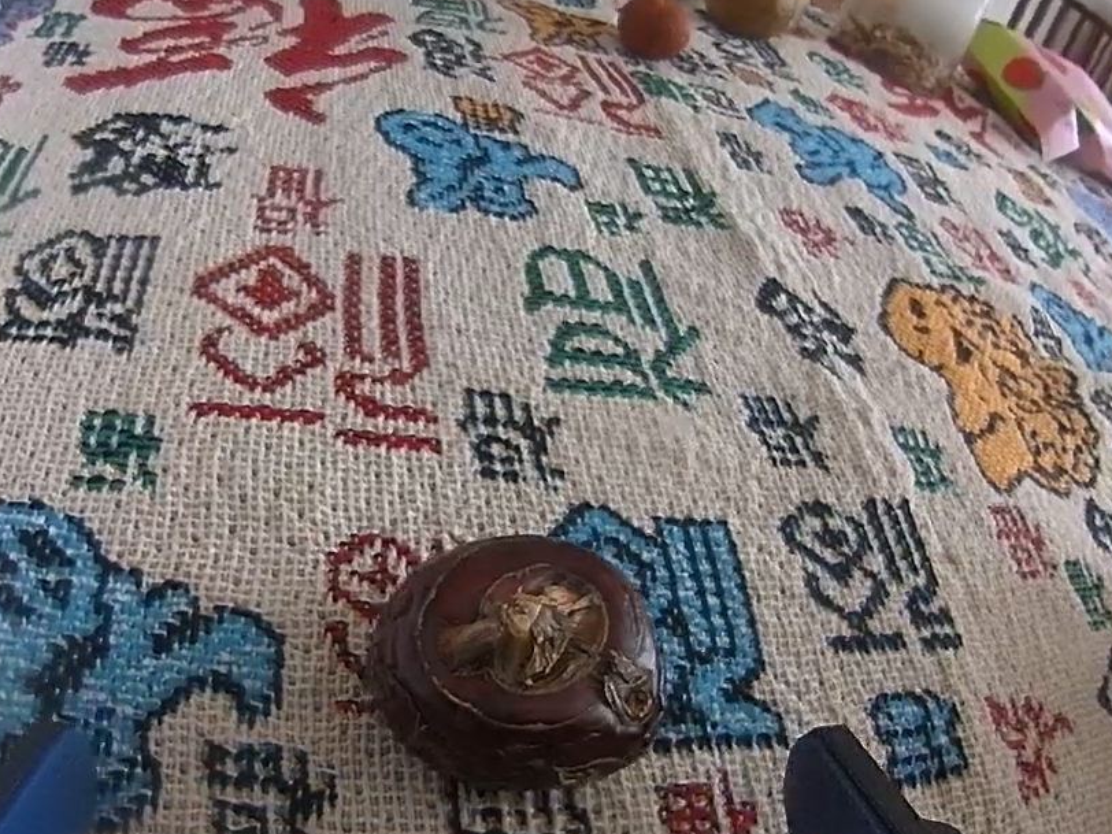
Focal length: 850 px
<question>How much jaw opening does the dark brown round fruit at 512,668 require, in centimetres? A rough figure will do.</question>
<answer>4 cm.</answer>
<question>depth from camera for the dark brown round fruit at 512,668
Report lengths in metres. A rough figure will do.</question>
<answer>0.11 m.</answer>
